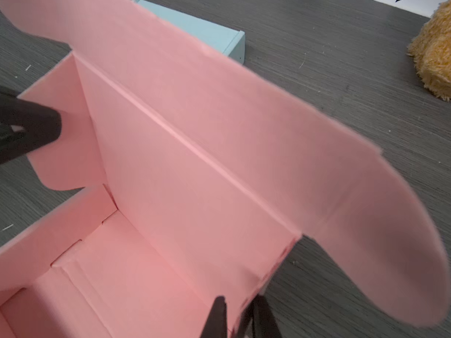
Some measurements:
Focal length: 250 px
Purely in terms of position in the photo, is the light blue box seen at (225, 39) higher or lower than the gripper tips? Higher.
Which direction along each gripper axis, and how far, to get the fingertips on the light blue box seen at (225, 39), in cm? 1.3 cm to the left; 8.2 cm up; 24.5 cm forward.
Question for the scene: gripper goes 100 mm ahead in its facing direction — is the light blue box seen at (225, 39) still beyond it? Yep.
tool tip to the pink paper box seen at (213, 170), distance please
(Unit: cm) 5.1 cm.
